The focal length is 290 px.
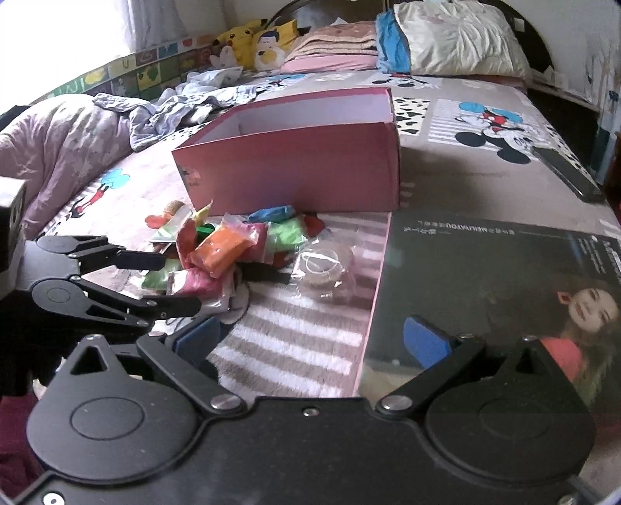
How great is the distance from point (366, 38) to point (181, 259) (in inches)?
54.34

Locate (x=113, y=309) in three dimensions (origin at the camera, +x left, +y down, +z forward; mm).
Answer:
(125, 37, 148)

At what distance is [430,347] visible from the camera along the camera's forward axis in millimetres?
102

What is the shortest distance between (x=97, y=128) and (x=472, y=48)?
1.44 m

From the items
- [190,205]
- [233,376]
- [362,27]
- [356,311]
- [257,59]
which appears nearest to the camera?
[233,376]

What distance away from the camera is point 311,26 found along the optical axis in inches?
56.43

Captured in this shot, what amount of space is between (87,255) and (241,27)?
2127 millimetres

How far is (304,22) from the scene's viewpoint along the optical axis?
1.43 m

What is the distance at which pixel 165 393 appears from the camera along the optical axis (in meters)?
0.05

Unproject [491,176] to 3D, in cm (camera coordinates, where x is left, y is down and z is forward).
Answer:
(-26.2, -10.8, 35.3)

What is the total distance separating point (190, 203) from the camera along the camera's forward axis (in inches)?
16.96

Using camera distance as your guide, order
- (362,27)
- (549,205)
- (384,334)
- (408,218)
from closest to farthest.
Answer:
1. (384,334)
2. (408,218)
3. (549,205)
4. (362,27)

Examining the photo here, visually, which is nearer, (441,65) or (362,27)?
(441,65)

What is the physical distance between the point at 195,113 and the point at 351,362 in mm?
956

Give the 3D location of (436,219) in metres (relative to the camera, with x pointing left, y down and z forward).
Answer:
(-0.116, -0.029, 0.252)

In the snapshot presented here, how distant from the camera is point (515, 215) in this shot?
11.38 inches

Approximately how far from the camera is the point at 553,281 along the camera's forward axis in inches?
6.89

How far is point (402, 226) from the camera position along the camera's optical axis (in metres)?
0.25

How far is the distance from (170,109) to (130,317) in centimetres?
96.2

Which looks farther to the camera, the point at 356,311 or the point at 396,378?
the point at 356,311

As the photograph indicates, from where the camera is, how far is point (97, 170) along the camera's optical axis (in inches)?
27.68

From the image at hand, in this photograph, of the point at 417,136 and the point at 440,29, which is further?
the point at 440,29

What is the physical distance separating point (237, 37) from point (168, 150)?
1.48 meters
